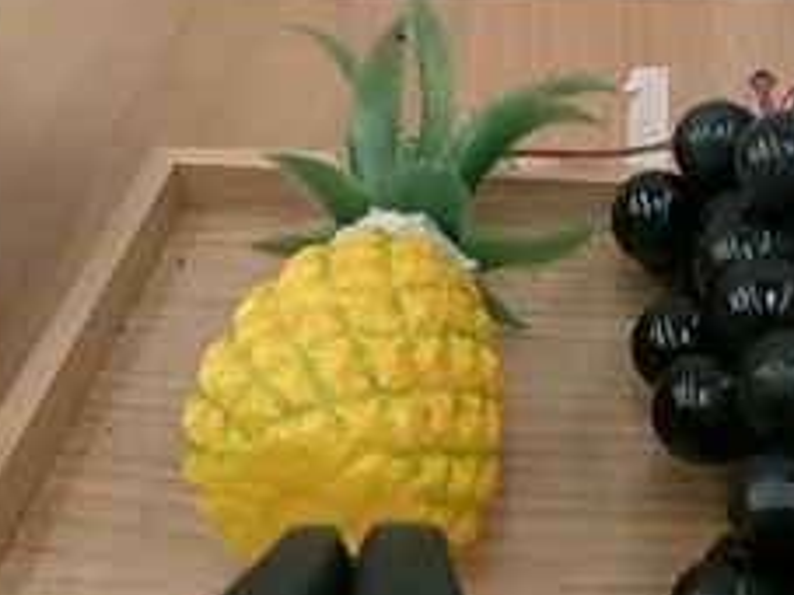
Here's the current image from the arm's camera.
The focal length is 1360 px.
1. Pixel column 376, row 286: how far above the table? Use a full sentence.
Pixel column 376, row 286 is 2.6 inches above the table.
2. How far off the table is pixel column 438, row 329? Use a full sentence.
Measured up from the table, pixel column 438, row 329 is at 2.4 inches.
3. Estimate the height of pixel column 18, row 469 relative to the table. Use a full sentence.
Measured up from the table, pixel column 18, row 469 is at 0.7 inches.
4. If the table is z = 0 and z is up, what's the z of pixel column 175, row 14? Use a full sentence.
Pixel column 175, row 14 is 0.0 inches above the table.
